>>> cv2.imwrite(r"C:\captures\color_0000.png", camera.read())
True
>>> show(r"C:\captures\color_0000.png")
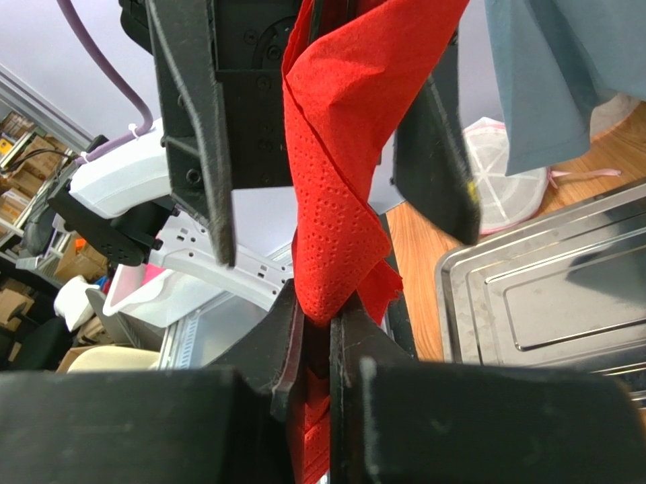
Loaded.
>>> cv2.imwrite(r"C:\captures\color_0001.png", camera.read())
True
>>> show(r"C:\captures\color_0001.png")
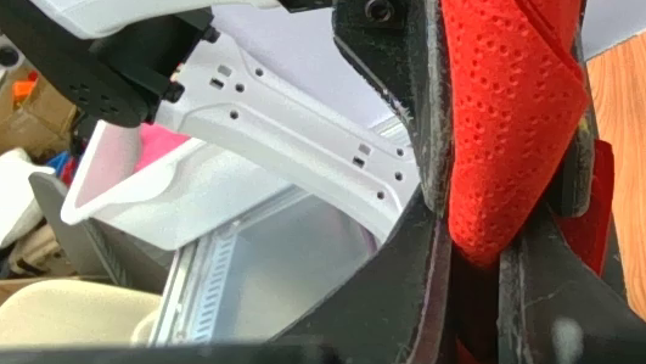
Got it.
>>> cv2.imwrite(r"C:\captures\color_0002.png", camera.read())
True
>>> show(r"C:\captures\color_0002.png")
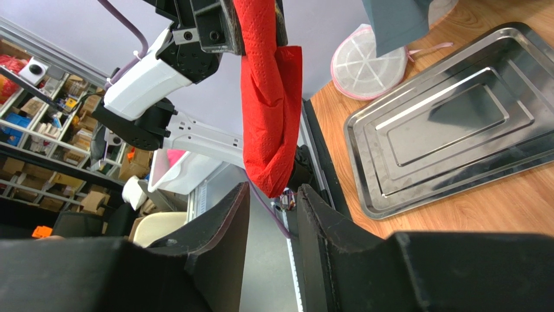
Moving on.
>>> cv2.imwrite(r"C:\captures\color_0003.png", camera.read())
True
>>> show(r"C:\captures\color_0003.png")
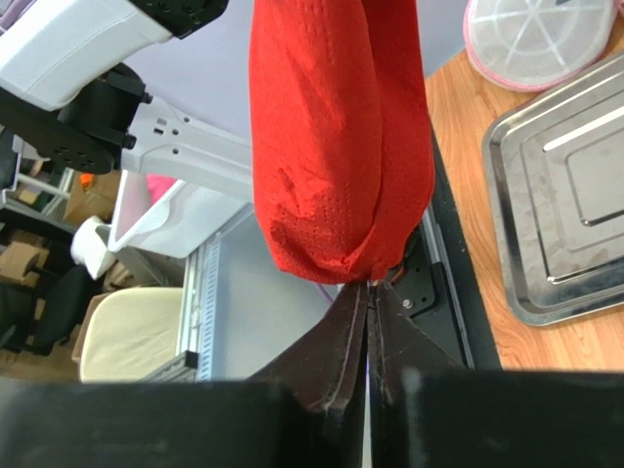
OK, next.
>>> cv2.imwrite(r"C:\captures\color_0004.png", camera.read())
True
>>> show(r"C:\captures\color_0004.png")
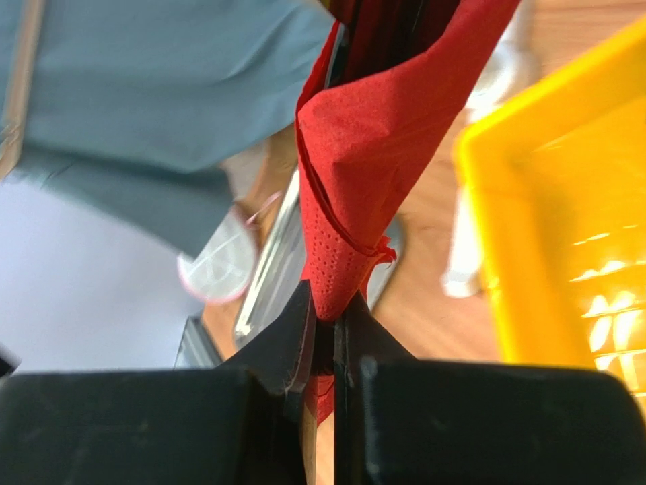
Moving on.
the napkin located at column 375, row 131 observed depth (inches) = 3.1
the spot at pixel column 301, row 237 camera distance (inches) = 24.4
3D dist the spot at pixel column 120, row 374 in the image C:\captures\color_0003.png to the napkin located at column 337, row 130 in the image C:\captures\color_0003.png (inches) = 58.3
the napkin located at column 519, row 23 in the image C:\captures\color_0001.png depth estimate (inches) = 4.0
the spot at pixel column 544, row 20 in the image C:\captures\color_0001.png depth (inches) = 4.1
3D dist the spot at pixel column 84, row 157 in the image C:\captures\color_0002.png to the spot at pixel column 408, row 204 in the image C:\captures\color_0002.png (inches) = 189.5
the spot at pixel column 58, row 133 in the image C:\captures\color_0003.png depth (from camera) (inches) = 17.3
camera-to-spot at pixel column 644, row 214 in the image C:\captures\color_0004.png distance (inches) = 11.1
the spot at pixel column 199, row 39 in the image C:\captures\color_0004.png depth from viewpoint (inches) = 22.9
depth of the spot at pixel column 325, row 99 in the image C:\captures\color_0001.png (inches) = 37.2
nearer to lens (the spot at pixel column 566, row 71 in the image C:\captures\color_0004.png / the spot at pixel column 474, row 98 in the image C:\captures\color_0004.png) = spot at pixel column 566, row 71 in the image C:\captures\color_0004.png
